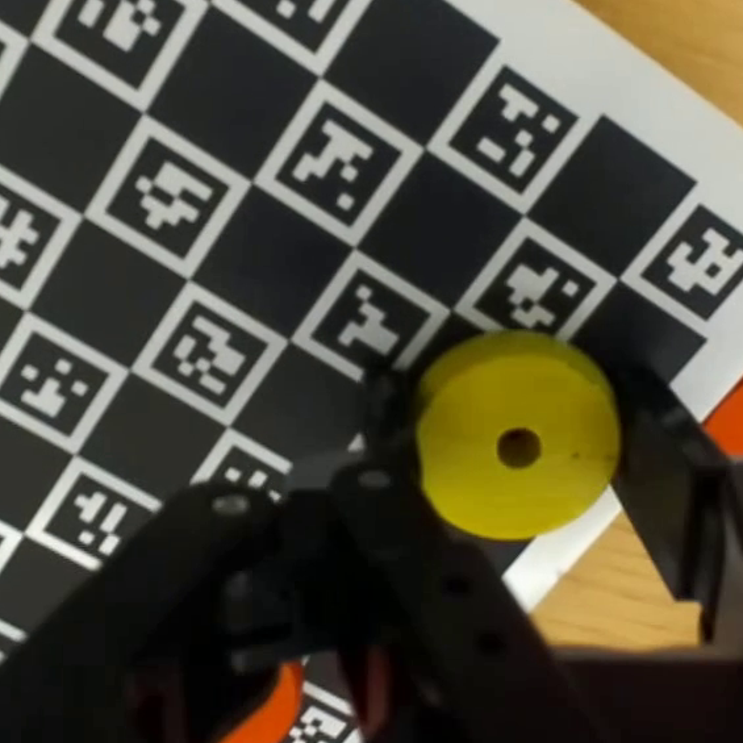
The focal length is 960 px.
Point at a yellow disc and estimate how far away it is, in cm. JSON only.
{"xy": [497, 414], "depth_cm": 16.1}
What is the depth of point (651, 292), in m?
0.163
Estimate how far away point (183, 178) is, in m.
0.155
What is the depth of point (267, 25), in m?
0.147
